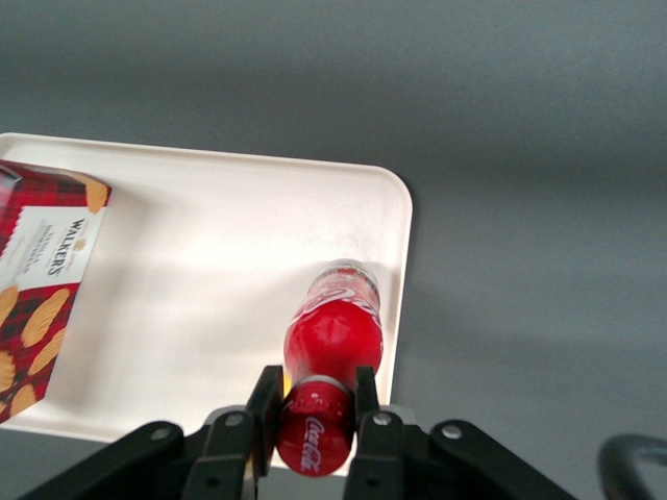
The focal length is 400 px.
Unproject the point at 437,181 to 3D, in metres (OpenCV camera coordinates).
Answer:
(0.084, -0.058, 0.341)

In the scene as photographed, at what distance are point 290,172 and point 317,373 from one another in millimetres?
226

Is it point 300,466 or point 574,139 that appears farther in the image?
point 574,139

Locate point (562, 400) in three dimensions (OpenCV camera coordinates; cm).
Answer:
(19.2, 12.9, 34.2)

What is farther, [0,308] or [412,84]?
[412,84]

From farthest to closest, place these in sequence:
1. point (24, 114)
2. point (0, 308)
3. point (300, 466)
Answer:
1. point (24, 114)
2. point (0, 308)
3. point (300, 466)

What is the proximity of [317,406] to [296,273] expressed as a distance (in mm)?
223

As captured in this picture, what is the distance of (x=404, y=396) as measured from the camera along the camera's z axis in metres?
0.350

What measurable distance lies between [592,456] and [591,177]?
0.785ft

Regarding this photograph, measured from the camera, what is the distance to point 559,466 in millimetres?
345

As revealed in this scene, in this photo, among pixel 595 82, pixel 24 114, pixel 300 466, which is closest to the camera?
pixel 300 466

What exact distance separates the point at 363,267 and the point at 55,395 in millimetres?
307

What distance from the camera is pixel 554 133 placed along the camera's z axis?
13.11 inches

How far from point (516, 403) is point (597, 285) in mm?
122

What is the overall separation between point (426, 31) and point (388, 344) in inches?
10.50

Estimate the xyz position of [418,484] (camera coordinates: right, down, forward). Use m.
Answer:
(0.019, 0.057, 0.096)

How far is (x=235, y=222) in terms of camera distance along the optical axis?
35.1 centimetres

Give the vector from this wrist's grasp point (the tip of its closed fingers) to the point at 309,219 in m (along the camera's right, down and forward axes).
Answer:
(-0.015, -0.080, 0.192)

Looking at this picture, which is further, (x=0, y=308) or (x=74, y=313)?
(x=74, y=313)

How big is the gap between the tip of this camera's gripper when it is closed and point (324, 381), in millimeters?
17

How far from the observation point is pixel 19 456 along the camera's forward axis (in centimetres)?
37.3

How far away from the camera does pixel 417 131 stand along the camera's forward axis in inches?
13.38

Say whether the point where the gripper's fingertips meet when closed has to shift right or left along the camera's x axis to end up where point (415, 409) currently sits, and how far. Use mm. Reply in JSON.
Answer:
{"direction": "right", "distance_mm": 77}

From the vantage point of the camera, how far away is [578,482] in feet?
1.130

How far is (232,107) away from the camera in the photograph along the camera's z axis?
0.348 m

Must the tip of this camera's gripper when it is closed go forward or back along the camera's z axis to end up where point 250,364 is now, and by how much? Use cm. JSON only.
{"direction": "forward", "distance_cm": 19.9}

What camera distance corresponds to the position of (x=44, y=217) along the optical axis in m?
0.287
